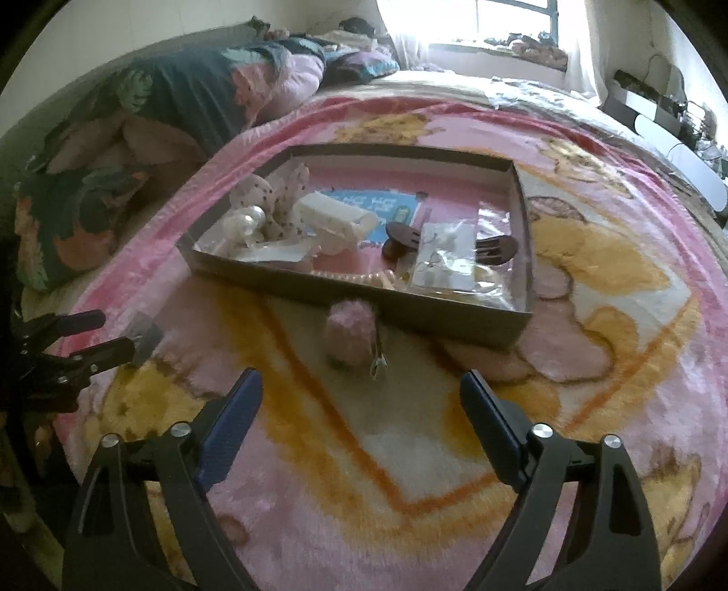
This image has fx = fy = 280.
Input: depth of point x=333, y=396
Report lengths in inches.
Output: around 6 inches
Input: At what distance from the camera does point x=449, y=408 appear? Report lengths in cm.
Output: around 14 centimeters
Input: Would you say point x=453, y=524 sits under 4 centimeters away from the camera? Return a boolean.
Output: false
